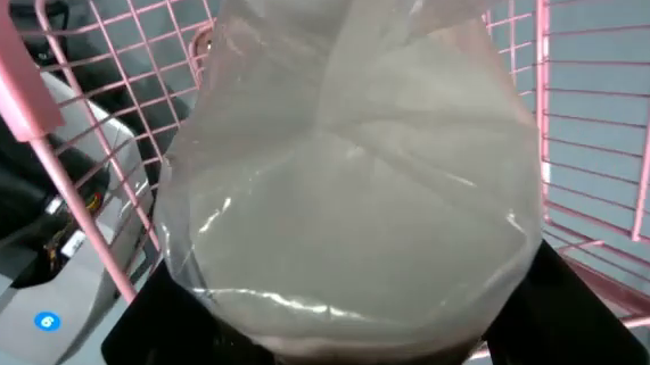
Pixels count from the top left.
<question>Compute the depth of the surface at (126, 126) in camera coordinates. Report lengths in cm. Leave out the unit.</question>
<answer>66.1</answer>
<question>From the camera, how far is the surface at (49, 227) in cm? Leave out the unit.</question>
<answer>78.6</answer>
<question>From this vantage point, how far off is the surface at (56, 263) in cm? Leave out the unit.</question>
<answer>76.6</answer>
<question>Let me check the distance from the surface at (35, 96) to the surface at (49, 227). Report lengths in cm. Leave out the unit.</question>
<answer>75.0</answer>
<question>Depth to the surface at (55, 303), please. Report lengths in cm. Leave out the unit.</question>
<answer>73.3</answer>
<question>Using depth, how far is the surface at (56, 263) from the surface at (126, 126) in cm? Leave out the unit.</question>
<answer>35.5</answer>
